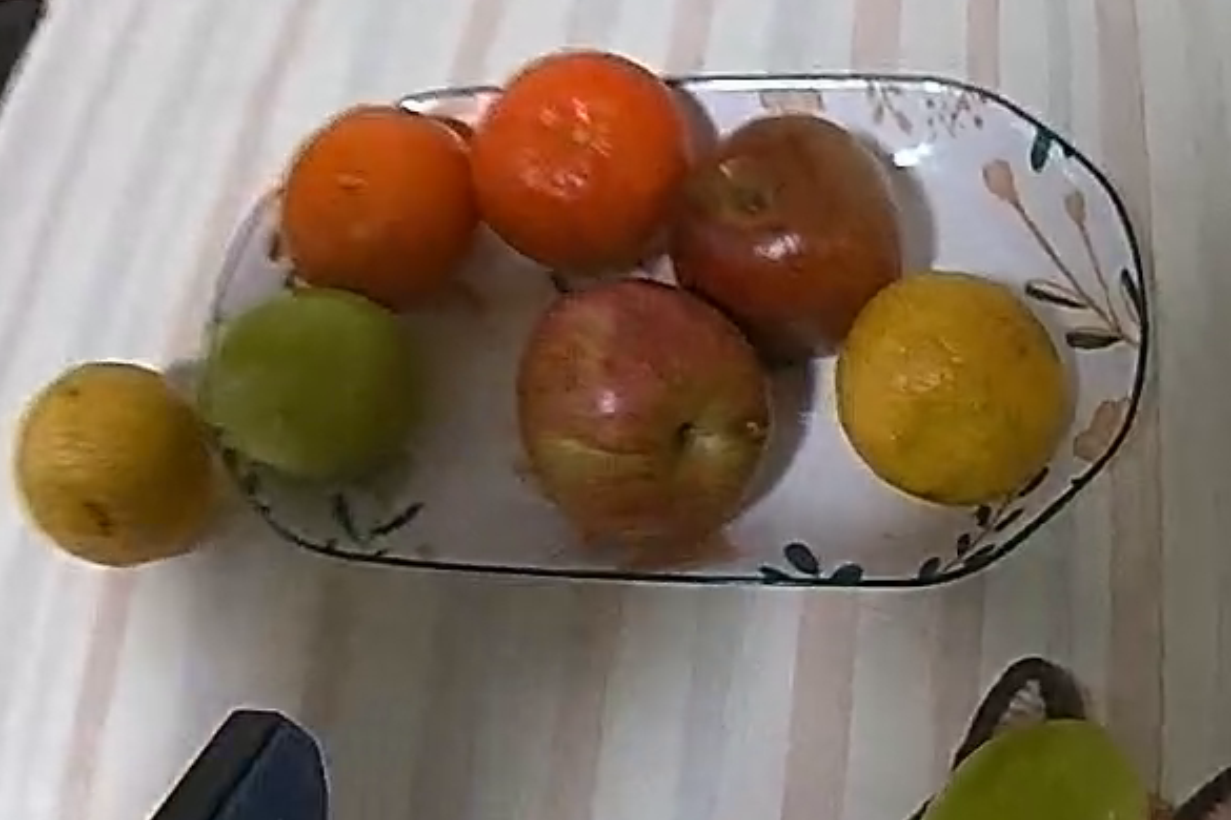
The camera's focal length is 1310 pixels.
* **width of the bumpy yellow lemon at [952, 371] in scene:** 2.3 in
